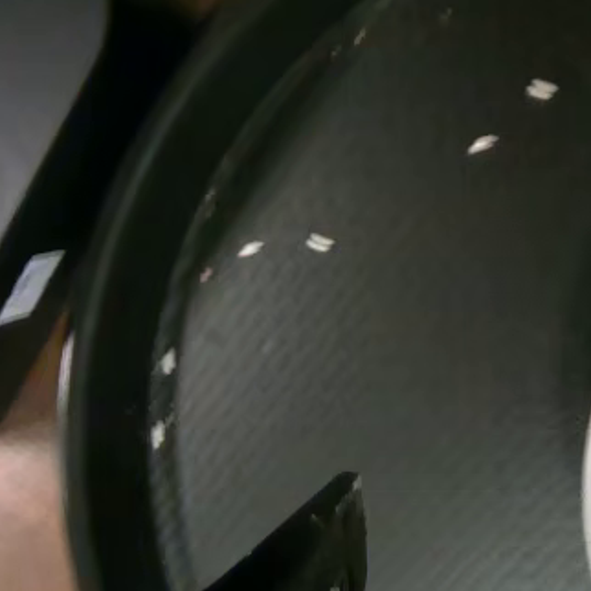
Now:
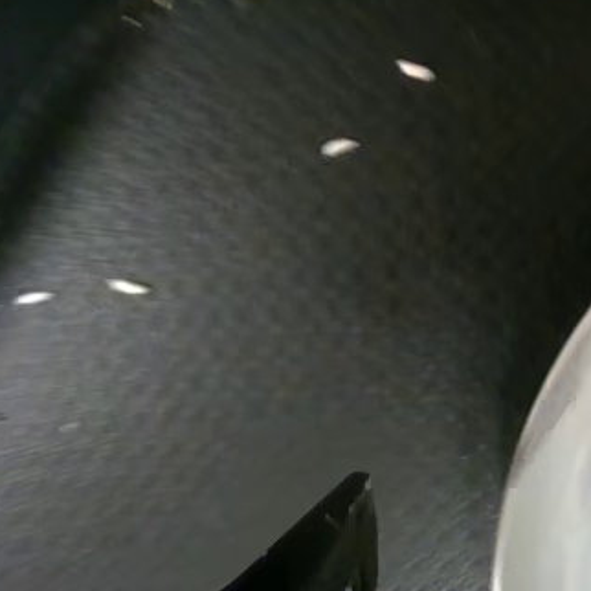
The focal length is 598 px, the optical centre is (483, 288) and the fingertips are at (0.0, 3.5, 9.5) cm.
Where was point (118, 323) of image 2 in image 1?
[308, 270]
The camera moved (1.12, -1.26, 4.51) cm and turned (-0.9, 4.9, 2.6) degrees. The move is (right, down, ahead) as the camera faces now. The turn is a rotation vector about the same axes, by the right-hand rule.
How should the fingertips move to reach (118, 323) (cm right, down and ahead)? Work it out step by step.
In image 1: (308, 270)
Lens distortion: small
Corrected for the turn = (308, 270) rotated by (0.9, -4.9, -2.6) degrees = (250, 269)
Parallax in x = 250 - 118 = 132 px
Pixels from centre = 250 - 483 = -233 px
Depth = (focal length * move right - pixels from centre * move ahead) / parallax = (598 * 1.12 - (-233) * 4.51) / 132 = (669.76 - (-1050.83)) / 132 = 1720.59 / 132 = 13.0 cm
Right of the camera = (x - centre x) * depth / focal length = (118 - 483) * 13.0 / 598 = -7.9 cm
Down from the camera = (y - centre y) * depth / focal length = (323 - 288) * 13.0 / 598 = 0.8 cm
Offset = (right, down, depth) - fingertips = (-7.9, 0.8, 13.0) - (0.0, 3.5, 9.5) = (-7.9, -2.7, 3.5) cm
Between the fingers? no
